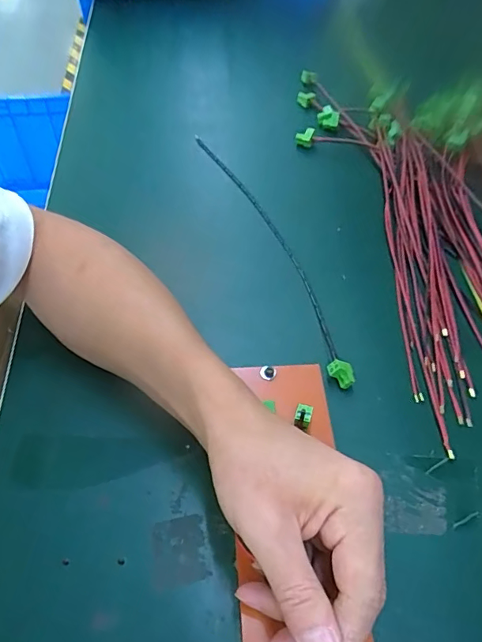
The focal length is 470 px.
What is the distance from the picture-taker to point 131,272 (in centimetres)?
33.1

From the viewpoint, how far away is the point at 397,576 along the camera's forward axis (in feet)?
0.879

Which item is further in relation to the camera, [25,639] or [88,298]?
[88,298]

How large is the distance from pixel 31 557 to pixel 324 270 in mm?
337

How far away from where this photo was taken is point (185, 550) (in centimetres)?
27.4

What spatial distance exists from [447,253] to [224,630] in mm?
367

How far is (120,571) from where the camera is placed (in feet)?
0.866

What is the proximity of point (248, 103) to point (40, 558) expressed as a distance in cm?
62.1

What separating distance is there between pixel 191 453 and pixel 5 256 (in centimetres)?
18.7

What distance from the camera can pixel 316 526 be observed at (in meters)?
0.213

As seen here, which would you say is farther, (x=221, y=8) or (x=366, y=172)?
(x=221, y=8)

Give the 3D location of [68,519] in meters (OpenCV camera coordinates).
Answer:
(-0.114, 0.132, 0.284)

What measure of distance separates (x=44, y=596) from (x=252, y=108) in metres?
0.631

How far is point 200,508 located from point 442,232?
34.3 cm

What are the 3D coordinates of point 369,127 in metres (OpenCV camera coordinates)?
(0.139, -0.206, 0.572)

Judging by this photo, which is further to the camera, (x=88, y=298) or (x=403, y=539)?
(x=88, y=298)

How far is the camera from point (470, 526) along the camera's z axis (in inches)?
11.47

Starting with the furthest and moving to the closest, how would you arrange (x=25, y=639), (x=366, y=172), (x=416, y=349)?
(x=366, y=172), (x=416, y=349), (x=25, y=639)

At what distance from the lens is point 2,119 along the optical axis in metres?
1.299

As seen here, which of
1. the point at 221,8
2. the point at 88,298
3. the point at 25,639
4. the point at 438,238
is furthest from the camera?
the point at 221,8

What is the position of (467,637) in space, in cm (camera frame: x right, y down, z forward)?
(12.8, 18.0, 24.8)

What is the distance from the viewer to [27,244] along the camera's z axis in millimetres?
339

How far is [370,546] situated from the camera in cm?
20.0
